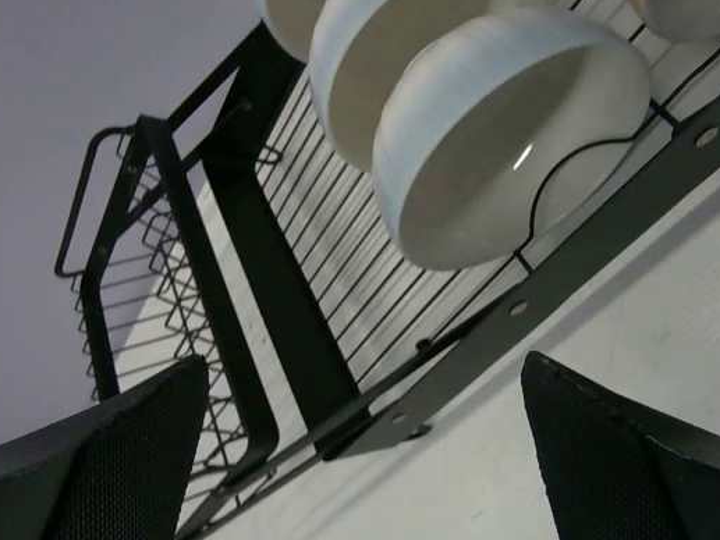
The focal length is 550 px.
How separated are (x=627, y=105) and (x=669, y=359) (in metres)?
0.114

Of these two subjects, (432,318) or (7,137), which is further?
(7,137)

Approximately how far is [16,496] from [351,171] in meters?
0.362

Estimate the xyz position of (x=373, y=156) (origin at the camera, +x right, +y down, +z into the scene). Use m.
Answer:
(0.006, -0.046, 0.223)

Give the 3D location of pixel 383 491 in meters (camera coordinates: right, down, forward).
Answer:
(0.016, 0.154, 0.374)

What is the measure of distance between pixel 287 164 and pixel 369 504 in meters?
0.282

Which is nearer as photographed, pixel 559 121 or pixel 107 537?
pixel 107 537

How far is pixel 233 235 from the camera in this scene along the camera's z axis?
0.411 metres

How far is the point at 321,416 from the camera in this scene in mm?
331

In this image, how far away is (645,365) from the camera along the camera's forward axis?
0.250m

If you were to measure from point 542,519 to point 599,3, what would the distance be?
26.5 cm

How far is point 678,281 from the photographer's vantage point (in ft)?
0.791

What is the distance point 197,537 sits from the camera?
0.330 metres

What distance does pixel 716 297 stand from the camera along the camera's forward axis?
0.230 metres

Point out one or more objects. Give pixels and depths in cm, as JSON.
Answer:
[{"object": "smaller slotted basket", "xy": [137, 270], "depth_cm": 68.9}]

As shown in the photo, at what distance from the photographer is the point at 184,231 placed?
33.1 cm

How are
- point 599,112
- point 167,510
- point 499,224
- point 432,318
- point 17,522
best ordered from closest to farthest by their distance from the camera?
1. point 17,522
2. point 167,510
3. point 599,112
4. point 499,224
5. point 432,318

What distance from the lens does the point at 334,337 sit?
0.386 metres
